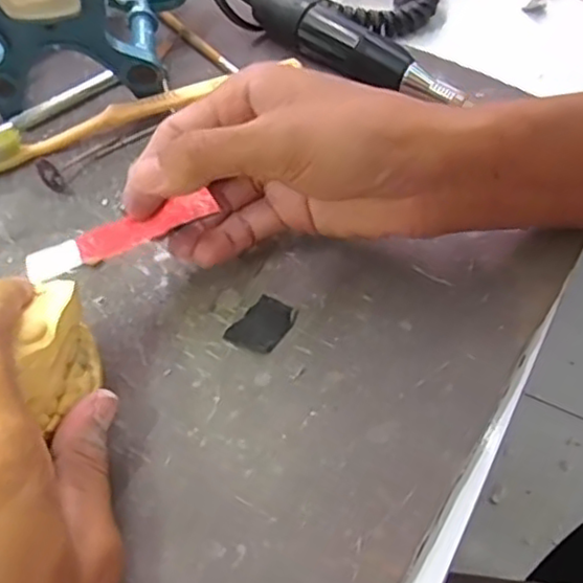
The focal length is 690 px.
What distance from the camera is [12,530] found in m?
0.200

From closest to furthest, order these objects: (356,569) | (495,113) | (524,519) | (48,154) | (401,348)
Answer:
(356,569) < (495,113) < (401,348) < (48,154) < (524,519)

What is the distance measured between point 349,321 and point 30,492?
14.3 centimetres

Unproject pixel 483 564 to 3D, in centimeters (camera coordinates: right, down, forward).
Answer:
(28.9, 41.2, 101.2)

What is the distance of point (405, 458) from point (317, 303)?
82 mm

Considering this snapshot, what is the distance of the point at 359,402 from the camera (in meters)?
0.276

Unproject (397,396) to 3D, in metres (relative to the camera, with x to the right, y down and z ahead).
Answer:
(0.043, 0.042, 0.276)

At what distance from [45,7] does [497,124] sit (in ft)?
0.750

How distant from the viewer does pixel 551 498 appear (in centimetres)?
105.3

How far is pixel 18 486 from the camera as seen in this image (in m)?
0.204

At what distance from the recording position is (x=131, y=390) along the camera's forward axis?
0.934 feet

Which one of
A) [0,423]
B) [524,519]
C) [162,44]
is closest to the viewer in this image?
[0,423]

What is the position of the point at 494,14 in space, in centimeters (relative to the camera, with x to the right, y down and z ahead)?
(13.7, -18.6, 45.4)

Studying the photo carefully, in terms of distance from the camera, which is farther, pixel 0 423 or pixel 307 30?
pixel 307 30

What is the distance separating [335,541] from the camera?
0.243m

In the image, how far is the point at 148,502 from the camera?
0.843ft

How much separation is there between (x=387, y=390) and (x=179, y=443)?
84mm

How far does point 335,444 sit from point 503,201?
12.0 centimetres

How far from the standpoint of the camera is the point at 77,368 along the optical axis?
26.3 centimetres

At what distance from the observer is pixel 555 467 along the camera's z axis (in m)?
1.082

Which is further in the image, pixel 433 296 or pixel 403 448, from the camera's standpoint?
pixel 433 296

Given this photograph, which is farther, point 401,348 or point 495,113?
point 401,348
